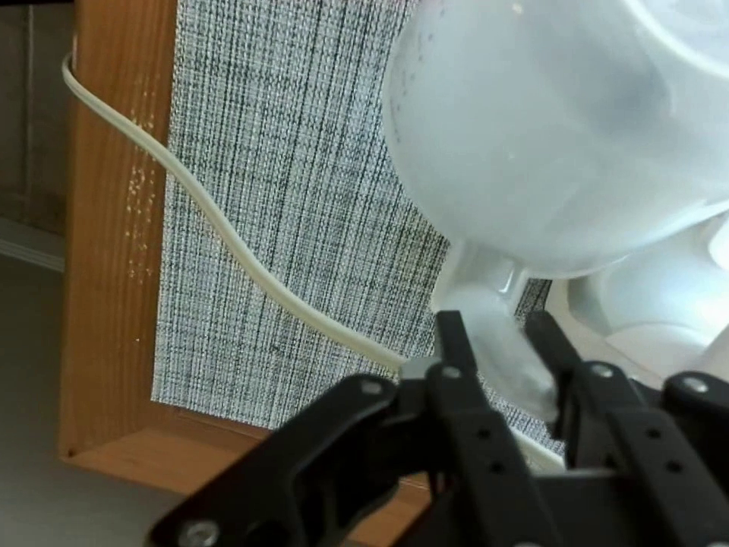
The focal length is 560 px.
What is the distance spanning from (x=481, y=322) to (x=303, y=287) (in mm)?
191

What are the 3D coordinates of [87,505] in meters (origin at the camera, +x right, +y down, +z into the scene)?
(-0.300, 0.253, 0.624)

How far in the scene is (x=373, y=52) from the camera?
10.78 inches

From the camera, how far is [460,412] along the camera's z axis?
103 millimetres

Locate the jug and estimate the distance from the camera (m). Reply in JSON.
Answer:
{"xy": [529, 144], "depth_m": 0.163}

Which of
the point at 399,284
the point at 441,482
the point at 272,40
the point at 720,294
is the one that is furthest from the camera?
the point at 399,284

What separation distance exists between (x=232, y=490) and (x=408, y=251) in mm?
241

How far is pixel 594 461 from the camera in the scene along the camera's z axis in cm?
10.8

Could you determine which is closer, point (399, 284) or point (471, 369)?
point (471, 369)

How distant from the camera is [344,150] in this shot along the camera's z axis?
11.74 inches

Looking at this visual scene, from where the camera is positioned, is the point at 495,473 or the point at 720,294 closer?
the point at 495,473

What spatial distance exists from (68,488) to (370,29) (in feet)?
2.003

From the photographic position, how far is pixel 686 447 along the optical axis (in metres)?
0.090

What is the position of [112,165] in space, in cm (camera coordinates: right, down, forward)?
(-13.9, -5.9, 31.7)

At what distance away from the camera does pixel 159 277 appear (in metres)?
0.348

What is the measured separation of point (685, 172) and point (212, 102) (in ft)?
0.752

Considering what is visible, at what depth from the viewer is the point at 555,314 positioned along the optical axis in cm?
29.4

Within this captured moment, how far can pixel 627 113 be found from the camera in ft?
0.466
